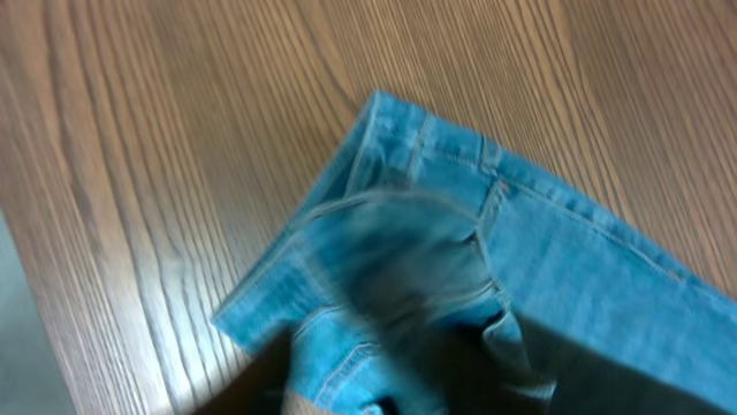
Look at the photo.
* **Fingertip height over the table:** 7 inches
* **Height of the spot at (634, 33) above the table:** 0 inches
